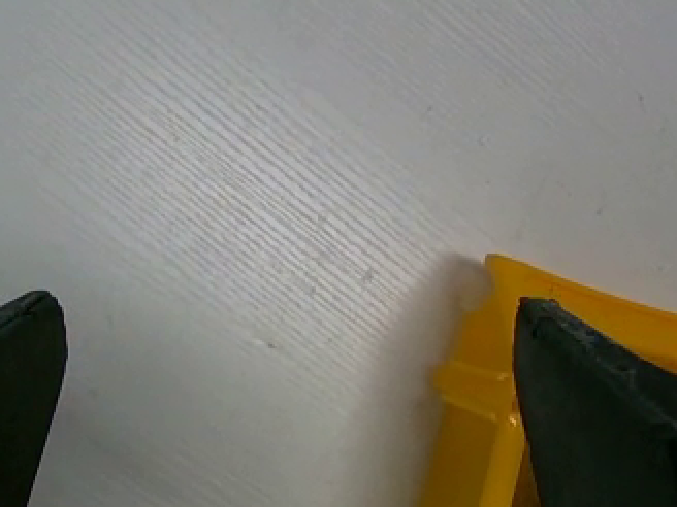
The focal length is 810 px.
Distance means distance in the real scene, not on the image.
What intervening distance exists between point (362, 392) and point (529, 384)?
22.1 centimetres

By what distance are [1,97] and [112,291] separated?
0.090m

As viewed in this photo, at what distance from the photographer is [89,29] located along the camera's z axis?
1.077ft

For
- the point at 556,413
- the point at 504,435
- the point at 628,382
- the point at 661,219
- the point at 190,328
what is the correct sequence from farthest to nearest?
the point at 661,219 > the point at 190,328 > the point at 504,435 > the point at 556,413 > the point at 628,382

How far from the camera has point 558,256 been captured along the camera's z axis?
1.260 feet

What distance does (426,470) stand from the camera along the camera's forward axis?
1.193 ft

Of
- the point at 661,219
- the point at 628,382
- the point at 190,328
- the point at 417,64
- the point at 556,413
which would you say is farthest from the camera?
the point at 661,219

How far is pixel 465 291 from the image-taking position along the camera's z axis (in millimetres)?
371

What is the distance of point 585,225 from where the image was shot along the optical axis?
0.388 meters

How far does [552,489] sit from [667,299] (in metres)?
0.301

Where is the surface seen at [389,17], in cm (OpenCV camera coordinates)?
(2.3, -10.7, 36.4)

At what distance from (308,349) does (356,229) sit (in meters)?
0.056

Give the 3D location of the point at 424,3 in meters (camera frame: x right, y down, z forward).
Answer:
(0.039, -0.115, 0.369)

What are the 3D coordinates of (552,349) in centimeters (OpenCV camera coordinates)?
(3.3, 1.5, 12.7)

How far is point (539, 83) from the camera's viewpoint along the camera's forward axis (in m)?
0.384

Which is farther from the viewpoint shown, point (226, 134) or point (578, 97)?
point (578, 97)

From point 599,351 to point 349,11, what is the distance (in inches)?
10.86

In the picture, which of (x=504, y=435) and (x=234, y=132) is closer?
(x=504, y=435)

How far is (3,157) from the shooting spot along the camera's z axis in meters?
0.318

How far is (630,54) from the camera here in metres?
0.398

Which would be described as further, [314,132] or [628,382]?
[314,132]

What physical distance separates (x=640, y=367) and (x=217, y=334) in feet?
0.819

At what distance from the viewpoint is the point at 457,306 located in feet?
1.212
